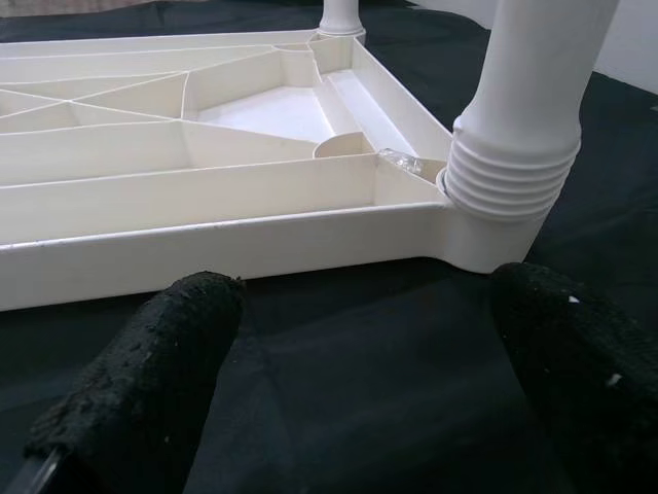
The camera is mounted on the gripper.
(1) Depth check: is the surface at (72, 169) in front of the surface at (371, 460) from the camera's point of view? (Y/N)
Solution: N
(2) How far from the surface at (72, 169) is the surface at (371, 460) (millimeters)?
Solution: Somewhere around 223 millimeters.
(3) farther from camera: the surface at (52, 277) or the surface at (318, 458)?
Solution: My answer is the surface at (52, 277).
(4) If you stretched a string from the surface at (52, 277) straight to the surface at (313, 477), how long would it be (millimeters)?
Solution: It's about 126 millimeters.
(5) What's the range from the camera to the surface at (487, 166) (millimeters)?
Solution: Somewhere near 162 millimeters.
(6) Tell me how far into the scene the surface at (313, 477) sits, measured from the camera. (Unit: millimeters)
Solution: I'd say 128 millimeters.
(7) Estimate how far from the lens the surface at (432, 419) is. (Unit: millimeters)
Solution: Maybe 139 millimeters.
